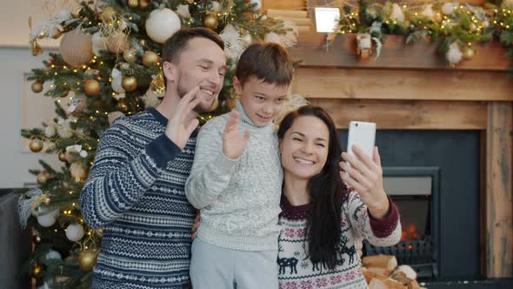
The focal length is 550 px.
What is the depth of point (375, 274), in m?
2.76
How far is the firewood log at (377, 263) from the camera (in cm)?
298.8
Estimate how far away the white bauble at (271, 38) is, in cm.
247.1
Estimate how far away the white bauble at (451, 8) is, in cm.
320.1
